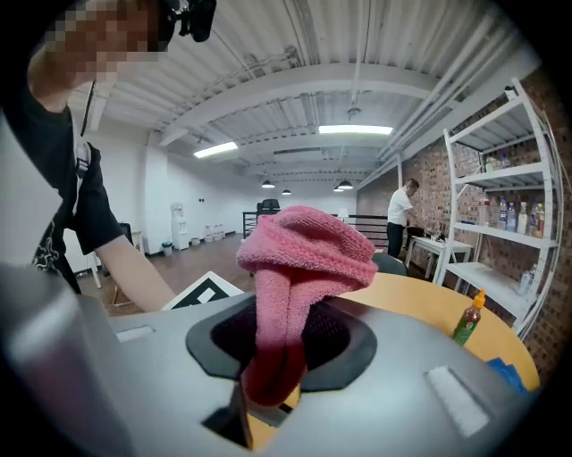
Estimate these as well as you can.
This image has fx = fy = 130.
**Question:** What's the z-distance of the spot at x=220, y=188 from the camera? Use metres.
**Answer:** 4.642 metres.

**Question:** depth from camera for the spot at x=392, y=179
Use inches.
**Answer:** 121.4 inches.

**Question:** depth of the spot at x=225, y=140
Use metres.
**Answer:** 3.166 metres.

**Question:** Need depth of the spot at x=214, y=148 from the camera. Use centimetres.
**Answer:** 242.5 centimetres.

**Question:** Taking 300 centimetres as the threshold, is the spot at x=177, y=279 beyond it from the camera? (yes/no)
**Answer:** No.

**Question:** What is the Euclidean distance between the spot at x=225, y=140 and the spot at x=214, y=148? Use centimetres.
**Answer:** 103.7 centimetres.

